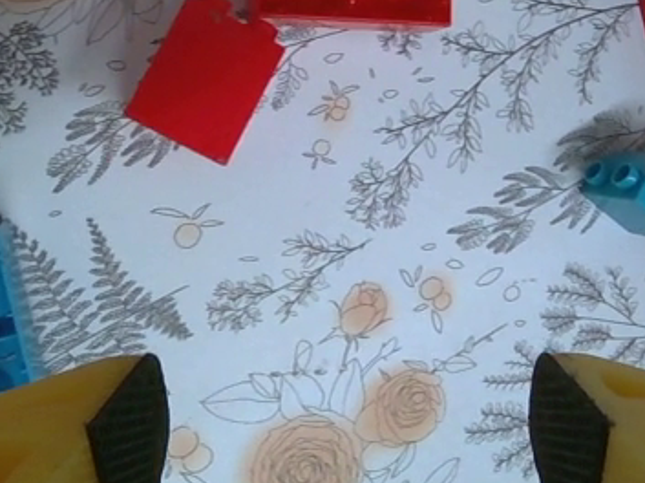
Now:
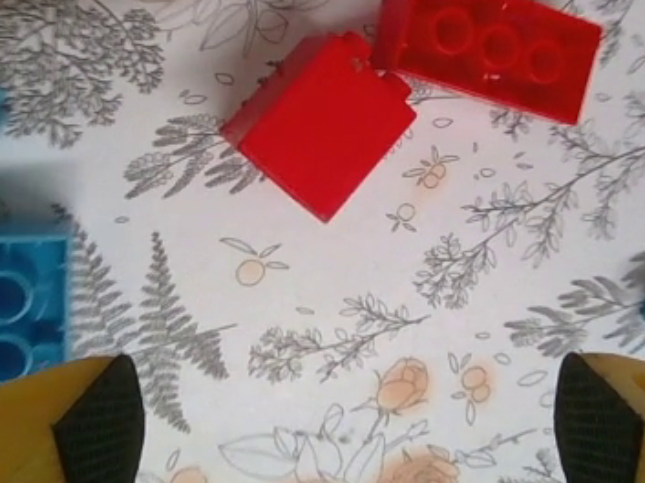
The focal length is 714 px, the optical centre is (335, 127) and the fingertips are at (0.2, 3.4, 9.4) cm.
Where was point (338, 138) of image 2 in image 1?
[216, 86]
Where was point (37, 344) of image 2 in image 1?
out of view
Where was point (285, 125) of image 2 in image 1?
[164, 87]
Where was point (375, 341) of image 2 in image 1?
[324, 273]
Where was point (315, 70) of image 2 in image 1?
[179, 32]
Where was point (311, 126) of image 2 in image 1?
[188, 81]
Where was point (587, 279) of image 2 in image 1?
[518, 171]
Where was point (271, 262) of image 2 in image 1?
[204, 221]
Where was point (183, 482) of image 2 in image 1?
[176, 441]
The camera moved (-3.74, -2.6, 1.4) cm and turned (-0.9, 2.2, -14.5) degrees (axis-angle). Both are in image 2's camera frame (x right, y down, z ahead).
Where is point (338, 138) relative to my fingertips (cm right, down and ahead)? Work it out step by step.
Same point in image 1: (216, 86)
Lens distortion: small
Corrected for the turn = (216, 86) rotated by (0.9, -2.2, 14.5) degrees = (203, 42)
Disparity in x = 203 − 338 = -135 px
Pixels from centre = 203 − 335 = -132 px
Depth = (focal length × move right − pixels from centre × move ahead) ÷ disparity = (714 × (-3.74) − (-132) × 1.4) ÷ (-135) = (-2670.36 − (-184.8)) ÷ (-135) = -2485.56 ÷ (-135) = 18.4 cm
Right of the camera = (x − centre x) × depth ÷ focal length = (338 − 335) × 18.4 ÷ 714 = 0.1 cm
Down from the camera = (y − centre y) × depth ÷ focal length = (138 − 127) × 18.4 ÷ 714 = 0.3 cm
Offset = (right, down, depth) − fingertips = (0.1, 0.3, 18.4) − (0.2, 3.4, 9.4) = (-0.1, -3.1, 9.0) cm
If I closed now, would that point be between the fingertips? no
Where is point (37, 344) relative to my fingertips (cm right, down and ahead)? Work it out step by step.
Same point in image 1: out of view, so can't triangulate
Depth by eye ≈ 17.7 cm
Right of the camera = (x − centre x) × depth ÷ focal length = (37 − 335) × 17.7 ÷ 714 = -7.4 cm
Down from the camera = (y − centre y) × depth ÷ focal length = (344 − 127) × 17.7 ÷ 714 = 5.4 cm
Offset = (right, down, depth) − fingertips = (-7.4, 5.4, 17.7) − (0.2, 3.4, 9.4) = (-7.6, 2.0, 8.3) cm
If I closed now, would that point be between the fingertips? no
